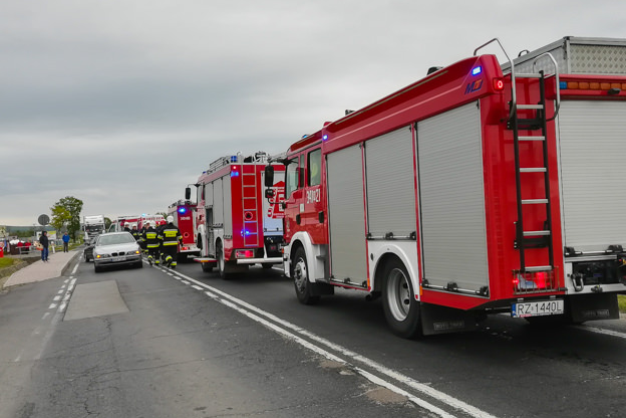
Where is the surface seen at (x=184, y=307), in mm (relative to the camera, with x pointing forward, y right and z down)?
(12390, -2595, 1987)

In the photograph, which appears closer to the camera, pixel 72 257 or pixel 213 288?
pixel 213 288

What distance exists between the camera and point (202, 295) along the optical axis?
14.2m

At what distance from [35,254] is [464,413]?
166ft

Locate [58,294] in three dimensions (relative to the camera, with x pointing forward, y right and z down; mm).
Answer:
(16998, -7074, 2386)

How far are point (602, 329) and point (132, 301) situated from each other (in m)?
9.79

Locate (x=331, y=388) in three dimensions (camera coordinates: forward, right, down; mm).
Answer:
(5958, 175, 1713)

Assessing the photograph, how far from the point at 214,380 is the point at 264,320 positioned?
3.73 m

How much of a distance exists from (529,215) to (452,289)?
3.80ft

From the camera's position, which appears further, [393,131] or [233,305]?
[233,305]

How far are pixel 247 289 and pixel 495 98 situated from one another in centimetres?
1024

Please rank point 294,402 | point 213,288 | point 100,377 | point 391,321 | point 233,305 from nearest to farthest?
point 294,402, point 100,377, point 391,321, point 233,305, point 213,288

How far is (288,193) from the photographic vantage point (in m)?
12.4

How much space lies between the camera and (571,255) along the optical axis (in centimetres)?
622

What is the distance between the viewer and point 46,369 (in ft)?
25.0

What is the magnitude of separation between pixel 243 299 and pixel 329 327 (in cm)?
418

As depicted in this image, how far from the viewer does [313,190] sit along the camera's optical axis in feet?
35.5

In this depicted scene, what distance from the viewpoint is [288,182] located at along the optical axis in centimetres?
1242

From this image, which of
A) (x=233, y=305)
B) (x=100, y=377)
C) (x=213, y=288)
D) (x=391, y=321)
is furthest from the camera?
(x=213, y=288)

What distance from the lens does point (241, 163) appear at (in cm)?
1660

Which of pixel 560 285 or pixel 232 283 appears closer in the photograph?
pixel 560 285

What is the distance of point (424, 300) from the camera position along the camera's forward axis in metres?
7.24

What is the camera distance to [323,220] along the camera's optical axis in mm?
10415
